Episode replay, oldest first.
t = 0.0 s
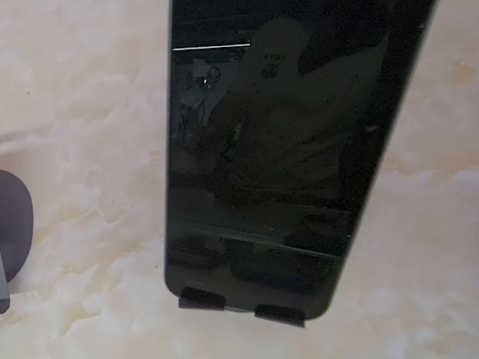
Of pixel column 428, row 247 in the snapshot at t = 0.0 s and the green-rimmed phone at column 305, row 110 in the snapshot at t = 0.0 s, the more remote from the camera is pixel column 428, row 247 in the snapshot at t = 0.0 s.
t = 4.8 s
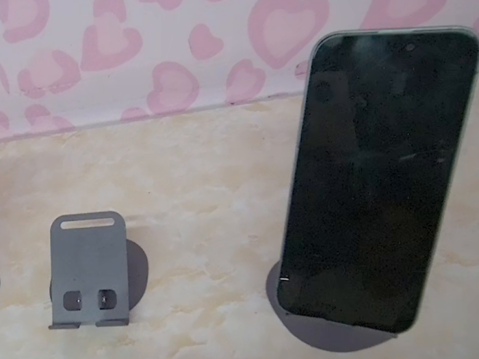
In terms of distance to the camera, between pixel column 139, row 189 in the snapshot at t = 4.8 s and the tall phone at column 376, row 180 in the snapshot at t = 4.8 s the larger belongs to pixel column 139, row 189 in the snapshot at t = 4.8 s.
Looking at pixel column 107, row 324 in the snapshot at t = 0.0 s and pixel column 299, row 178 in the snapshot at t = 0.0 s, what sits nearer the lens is pixel column 299, row 178 in the snapshot at t = 0.0 s.
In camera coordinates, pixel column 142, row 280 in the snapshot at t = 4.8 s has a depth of 14.1 inches.
